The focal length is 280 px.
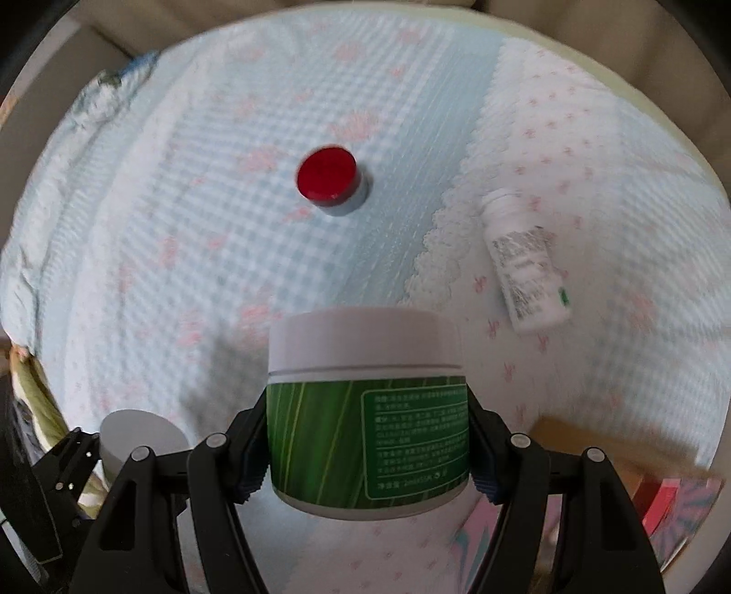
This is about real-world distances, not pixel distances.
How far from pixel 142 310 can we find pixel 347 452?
1.103ft

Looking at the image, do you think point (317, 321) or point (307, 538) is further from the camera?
point (307, 538)

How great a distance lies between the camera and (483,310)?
8.34 inches

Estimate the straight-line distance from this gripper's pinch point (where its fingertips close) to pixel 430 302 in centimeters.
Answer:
11.1

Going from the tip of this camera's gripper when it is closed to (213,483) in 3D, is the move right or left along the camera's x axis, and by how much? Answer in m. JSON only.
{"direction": "left", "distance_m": 0.041}

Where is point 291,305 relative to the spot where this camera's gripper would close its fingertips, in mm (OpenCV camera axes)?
(-65, -41, 106)

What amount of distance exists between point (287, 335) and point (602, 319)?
266 millimetres

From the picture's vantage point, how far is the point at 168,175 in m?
0.283

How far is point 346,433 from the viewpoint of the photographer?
0.069m

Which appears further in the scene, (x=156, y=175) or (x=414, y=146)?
(x=156, y=175)

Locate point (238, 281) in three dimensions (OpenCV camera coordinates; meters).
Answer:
(-0.121, -0.028, 0.246)

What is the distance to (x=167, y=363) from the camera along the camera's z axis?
25.0 cm

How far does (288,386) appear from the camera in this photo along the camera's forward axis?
79 millimetres

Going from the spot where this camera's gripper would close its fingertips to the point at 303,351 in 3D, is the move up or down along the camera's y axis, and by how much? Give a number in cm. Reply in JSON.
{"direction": "up", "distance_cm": 2.5}

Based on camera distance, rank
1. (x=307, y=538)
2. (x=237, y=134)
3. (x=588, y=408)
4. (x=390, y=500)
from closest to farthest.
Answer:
1. (x=390, y=500)
2. (x=588, y=408)
3. (x=307, y=538)
4. (x=237, y=134)

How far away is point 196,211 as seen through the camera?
0.870 ft

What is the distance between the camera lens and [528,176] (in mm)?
213

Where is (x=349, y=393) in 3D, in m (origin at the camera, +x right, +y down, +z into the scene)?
(-0.004, 0.022, 0.071)

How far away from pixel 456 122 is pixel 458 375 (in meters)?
0.267

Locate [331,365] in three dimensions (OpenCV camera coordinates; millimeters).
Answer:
(-9, 15, 74)

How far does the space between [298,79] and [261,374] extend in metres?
0.367

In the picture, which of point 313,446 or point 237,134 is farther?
point 237,134

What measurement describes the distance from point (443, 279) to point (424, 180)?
94mm

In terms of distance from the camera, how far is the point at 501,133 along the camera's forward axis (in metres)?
0.220

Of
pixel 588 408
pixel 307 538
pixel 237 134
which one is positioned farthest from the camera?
pixel 237 134

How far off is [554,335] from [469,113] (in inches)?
9.43

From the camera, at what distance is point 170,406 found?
244mm
